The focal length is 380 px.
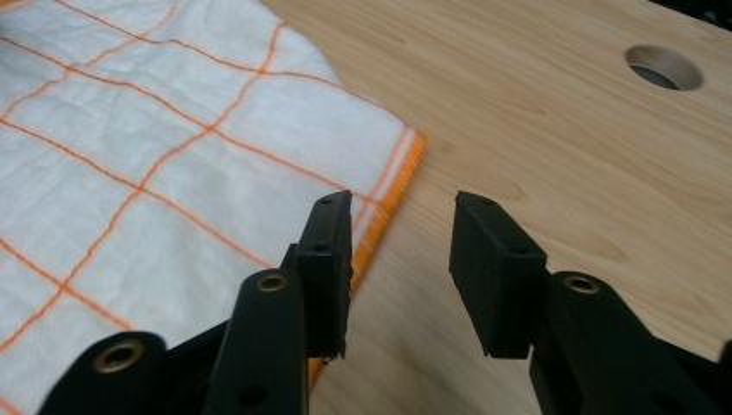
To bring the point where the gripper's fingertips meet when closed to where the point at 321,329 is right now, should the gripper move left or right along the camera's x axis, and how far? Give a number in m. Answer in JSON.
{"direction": "left", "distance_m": 0.018}

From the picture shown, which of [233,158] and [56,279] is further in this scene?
[233,158]

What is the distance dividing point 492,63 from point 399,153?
0.106 meters

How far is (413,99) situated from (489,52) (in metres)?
0.074

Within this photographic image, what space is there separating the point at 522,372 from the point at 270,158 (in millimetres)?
141

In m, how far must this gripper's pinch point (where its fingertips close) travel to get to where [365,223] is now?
0.053

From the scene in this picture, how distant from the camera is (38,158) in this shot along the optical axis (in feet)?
0.569

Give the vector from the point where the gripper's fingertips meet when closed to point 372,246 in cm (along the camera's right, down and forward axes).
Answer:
(-0.6, 1.0, 4.5)

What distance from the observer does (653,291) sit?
0.157 m

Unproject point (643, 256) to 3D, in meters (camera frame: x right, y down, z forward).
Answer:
(0.123, 0.022, 0.166)

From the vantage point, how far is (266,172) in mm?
178

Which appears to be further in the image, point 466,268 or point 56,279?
point 56,279

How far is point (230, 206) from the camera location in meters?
0.165

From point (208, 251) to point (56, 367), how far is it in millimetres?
60

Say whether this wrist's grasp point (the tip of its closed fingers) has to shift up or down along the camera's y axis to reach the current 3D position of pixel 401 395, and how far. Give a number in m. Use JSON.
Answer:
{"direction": "down", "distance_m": 0.058}

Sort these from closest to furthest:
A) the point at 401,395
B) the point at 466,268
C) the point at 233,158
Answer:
the point at 466,268, the point at 401,395, the point at 233,158

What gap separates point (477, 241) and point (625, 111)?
199 mm

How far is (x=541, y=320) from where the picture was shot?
72 millimetres

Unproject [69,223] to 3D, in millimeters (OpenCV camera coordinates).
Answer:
(-123, 7, 155)

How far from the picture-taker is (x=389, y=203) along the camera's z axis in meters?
0.170

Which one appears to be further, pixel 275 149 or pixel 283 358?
pixel 275 149

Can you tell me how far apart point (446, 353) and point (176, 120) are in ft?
0.557

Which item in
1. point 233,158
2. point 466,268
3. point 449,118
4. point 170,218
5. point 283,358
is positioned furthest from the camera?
point 449,118

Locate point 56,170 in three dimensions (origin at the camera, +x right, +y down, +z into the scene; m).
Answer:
(-0.141, -0.017, 0.170)

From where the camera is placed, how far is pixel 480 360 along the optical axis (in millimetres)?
136

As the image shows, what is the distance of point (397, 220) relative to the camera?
0.550ft

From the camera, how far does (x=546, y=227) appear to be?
0.561 feet
